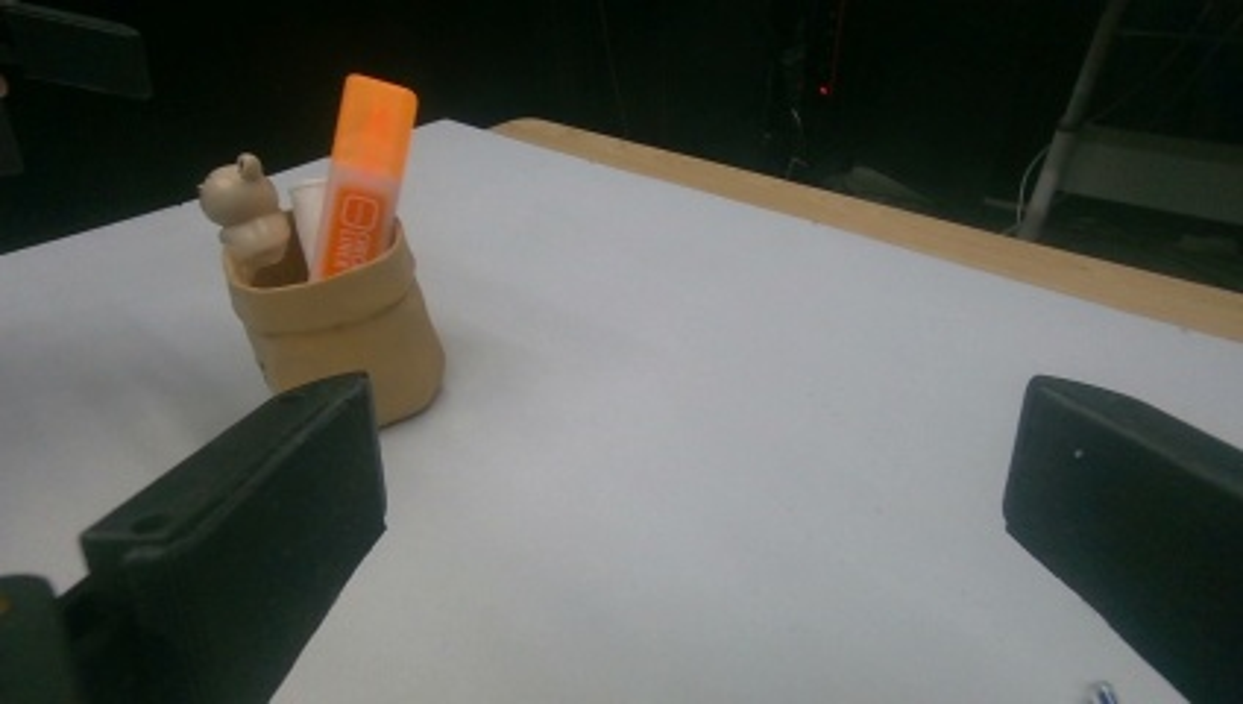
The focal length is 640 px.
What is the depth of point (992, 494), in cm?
23.4
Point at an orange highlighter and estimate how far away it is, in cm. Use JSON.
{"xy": [376, 104], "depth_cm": 24.6}
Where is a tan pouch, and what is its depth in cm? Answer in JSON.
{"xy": [335, 327], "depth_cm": 23.4}
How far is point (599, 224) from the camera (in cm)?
42.9
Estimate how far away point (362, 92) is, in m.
0.244
